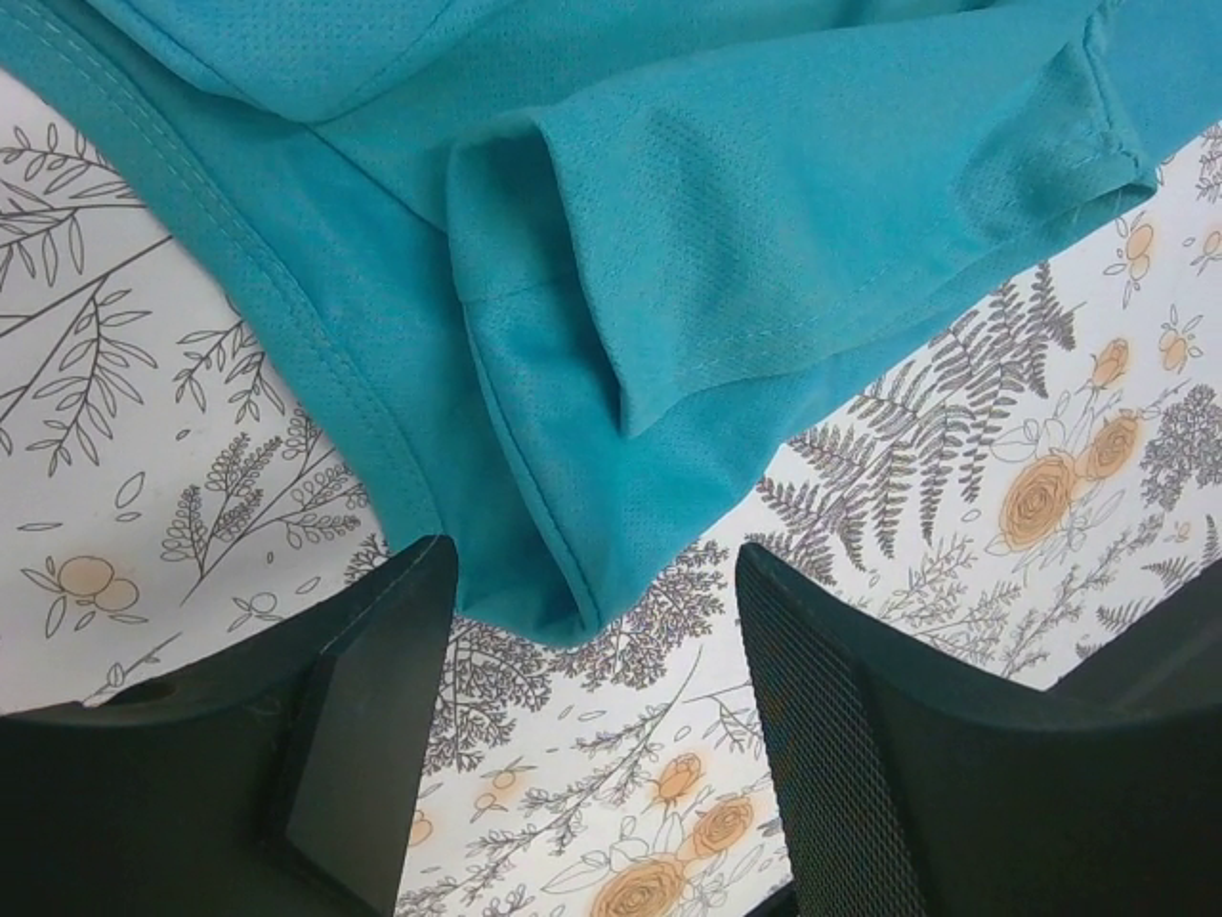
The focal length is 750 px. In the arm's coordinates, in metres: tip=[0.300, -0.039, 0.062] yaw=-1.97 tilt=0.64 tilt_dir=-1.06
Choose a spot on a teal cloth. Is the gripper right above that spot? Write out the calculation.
Teal cloth: at (638, 297)
Going straight down, the gripper lands at: (568, 533)
Error right in the image ≈ 0.018 m
Error up in the image ≈ 0.048 m
Image right, in the arm's axes = (cos(yaw), sin(yaw)) = (cos(-1.97), sin(-1.97)) = (-0.389, -0.921)
Image up, in the arm's axes = (-sin(yaw), cos(yaw)) = (0.921, -0.389)
Move = error right × image right + error up × image up = 0.018 × (-0.389, -0.921) + 0.048 × (0.921, -0.389) = (0.037, -0.035) m
Target = tip + move = (0.300, -0.039) + (0.037, -0.035) = (0.337, -0.074) m
Length of the move = √(0.037² + (-0.035)²) = 0.051 m
Lined up (within 0.02 m)? 0.051 ≥ 0.02, so no
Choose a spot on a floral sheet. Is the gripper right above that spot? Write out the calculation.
Floral sheet: at (1007, 501)
Going straight down, the gripper lands at: (568, 533)
Error right in the image ≈ 0.194 m
Error up in the image ≈ -0.045 m (measured in the arm's xy plane; from this camera angle, the point appears above the landing spot)
Image right, in the arm's axes = (cos(yaw), sin(yaw)) = (cos(-1.97), sin(-1.97)) = (-0.389, -0.921)
Image up, in the arm's axes = (-sin(yaw), cos(yaw)) = (0.921, -0.389)
Move = error right × image right + error up × image up = 0.194 × (-0.389, -0.921) + (-0.045) × (0.921, -0.389) = (-0.117, -0.161) m
Target = tip + move = (0.300, -0.039) + (-0.117, -0.161) = (0.183, -0.200) m
Length of the move = √((-0.117)² + (-0.161)²) = 0.199 m
Lined up (within 0.02 m)? 0.199 ≥ 0.02, so no
